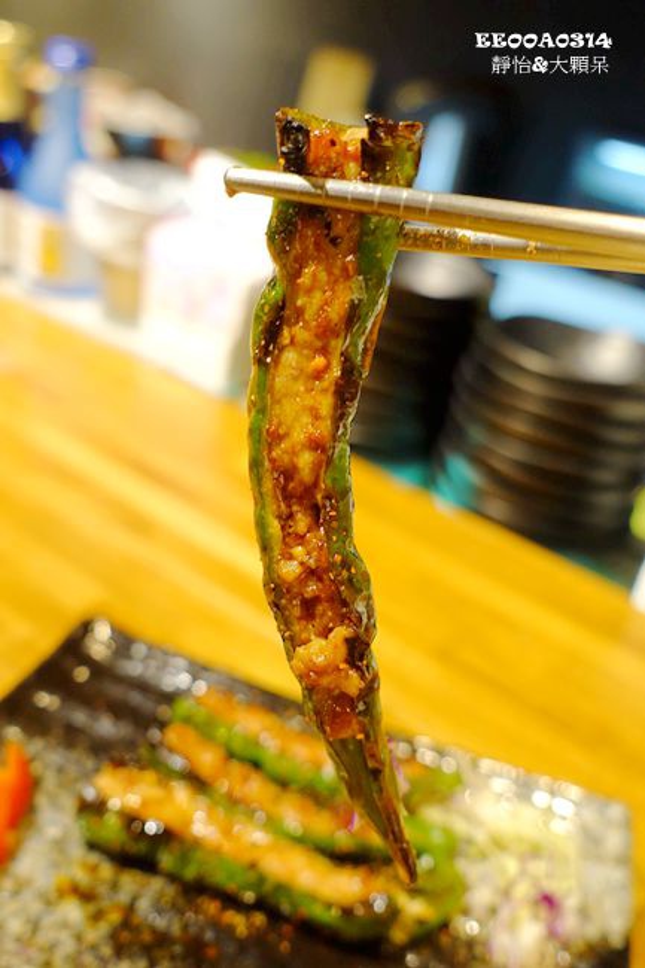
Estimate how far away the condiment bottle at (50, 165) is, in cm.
86.8
